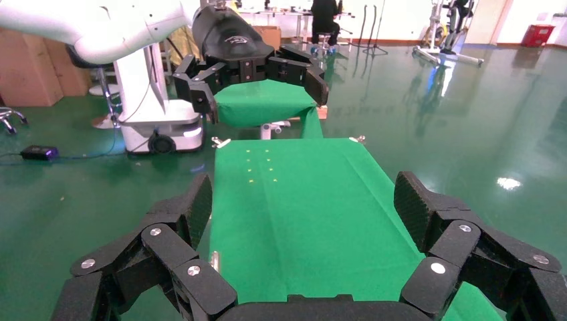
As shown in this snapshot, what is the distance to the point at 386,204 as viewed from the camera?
2.571 feet

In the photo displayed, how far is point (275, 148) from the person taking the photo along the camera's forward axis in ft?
3.419

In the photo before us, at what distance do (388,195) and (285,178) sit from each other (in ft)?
0.980

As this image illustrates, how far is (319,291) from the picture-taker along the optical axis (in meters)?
0.575

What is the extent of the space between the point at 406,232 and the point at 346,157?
1.149ft

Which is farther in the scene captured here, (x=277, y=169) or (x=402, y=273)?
(x=277, y=169)

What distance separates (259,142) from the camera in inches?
42.56

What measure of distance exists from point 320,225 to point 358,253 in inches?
4.65

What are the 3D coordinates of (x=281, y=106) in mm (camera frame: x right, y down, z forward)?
(-20, -272, 1391)

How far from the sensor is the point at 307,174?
2.969 feet

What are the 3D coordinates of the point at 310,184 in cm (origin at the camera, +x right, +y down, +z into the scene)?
(7.4, 6.1, 86.6)

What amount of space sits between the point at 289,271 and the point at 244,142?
582mm

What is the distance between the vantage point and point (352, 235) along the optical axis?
0.696m

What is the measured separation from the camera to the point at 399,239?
686 millimetres

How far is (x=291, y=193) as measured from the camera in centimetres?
83.2

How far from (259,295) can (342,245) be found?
0.220 m

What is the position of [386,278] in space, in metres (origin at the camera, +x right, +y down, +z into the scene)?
(0.207, 0.236, 0.598)

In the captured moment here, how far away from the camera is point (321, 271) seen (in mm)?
615

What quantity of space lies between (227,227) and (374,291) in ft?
1.199
